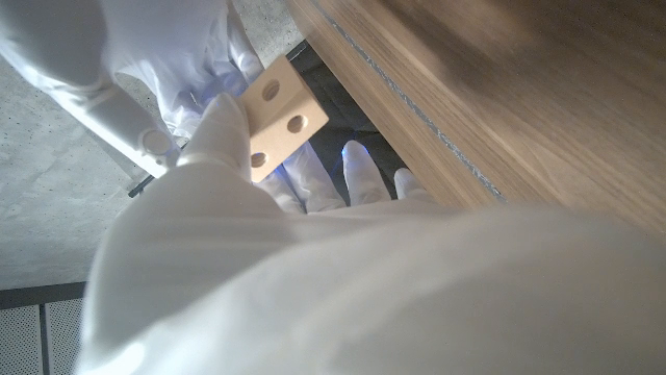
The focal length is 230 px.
Please report the distance between the lens and the spot at pixel 532,69. [millimeters]
Somewhere near 131 mm.
Please report the distance between the lens and the spot at pixel 131,178. [millimeters]
Somewhere near 898 mm.
Please report the distance between the lens and the spot at pixel 363,65. [millimeters]
Somewhere near 381 mm.
